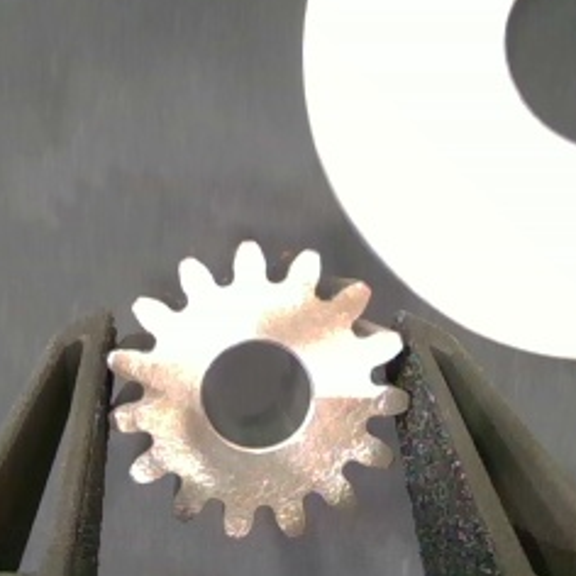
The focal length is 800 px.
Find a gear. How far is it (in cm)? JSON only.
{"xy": [262, 311], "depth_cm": 10.9}
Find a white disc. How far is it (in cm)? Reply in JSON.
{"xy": [516, 220], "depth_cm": 18.8}
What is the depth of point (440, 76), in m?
0.185
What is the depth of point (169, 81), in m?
0.193
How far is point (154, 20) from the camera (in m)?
0.191
